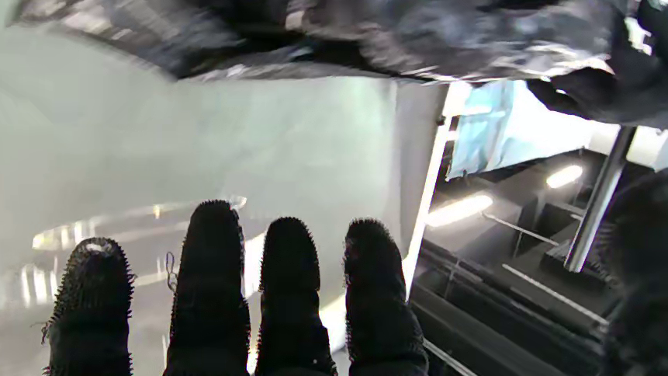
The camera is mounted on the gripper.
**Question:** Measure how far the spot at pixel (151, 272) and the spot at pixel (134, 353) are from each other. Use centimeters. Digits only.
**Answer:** 15

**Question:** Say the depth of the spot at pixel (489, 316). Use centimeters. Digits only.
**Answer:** 348

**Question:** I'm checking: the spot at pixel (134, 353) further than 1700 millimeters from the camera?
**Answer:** no

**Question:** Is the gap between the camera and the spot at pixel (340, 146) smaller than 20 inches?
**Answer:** no

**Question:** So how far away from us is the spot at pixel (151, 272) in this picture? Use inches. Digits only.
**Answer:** 28

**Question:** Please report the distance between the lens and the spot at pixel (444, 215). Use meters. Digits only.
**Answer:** 3.65

